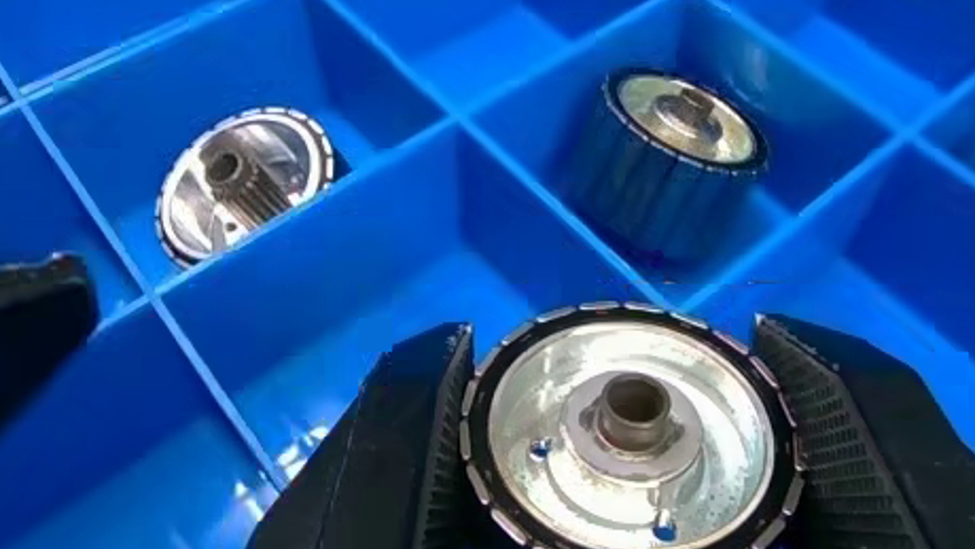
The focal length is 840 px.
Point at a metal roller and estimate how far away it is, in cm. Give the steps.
Pixel: (628, 473)
Edge pixels: (480, 511), (798, 451)
Span in pixels = √((798 - 480)² + (511 - 451)²) = 324 px
True span ≈ 3.2 cm
Depth = focal length · true span / span in pixels = 840 · 3.2 / 324 = 8.3 cm
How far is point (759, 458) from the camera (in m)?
0.083
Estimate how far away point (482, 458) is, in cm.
8.1
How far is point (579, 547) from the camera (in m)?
0.077
